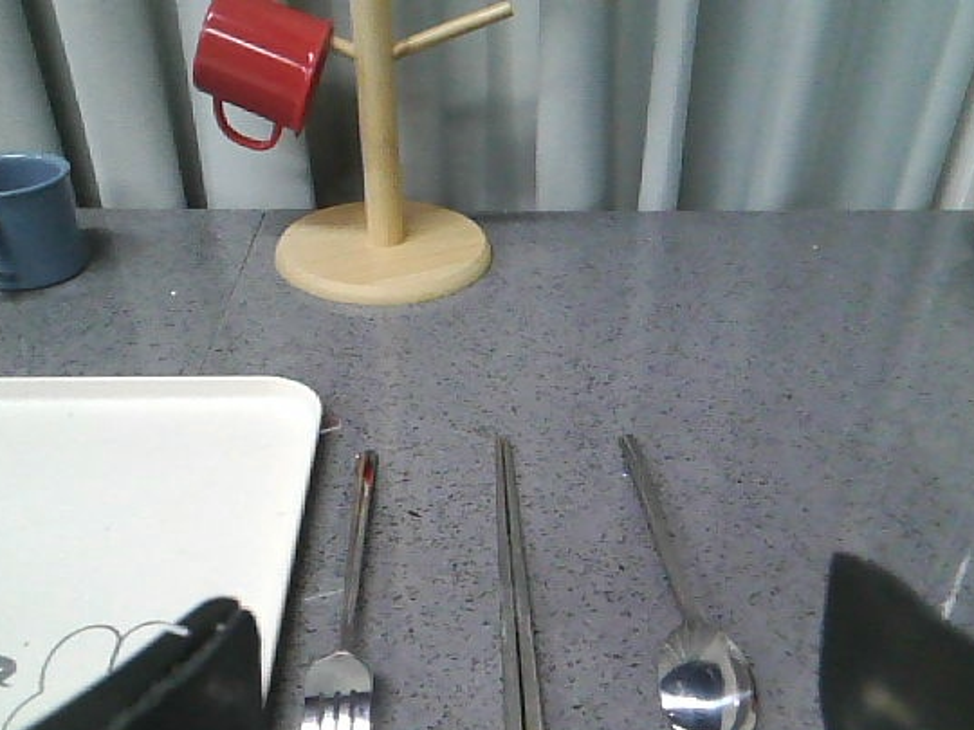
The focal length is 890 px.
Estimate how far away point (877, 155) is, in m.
0.732
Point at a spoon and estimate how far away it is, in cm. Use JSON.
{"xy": [706, 675], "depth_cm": 34.1}
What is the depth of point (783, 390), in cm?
51.4
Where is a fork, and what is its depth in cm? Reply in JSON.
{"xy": [338, 685], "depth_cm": 32.5}
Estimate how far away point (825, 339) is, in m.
0.563
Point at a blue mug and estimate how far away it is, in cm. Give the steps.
Location: (24, 242)
Edges: (15, 154), (27, 287)
Apparent size = sqrt((27 - 15)**2 + (287 - 154)**2) = 134 px
Physical size ~ 8.9 cm
Depth = focal length * physical size / apparent size = 890 * 8.9 / 134 = 59.1 cm
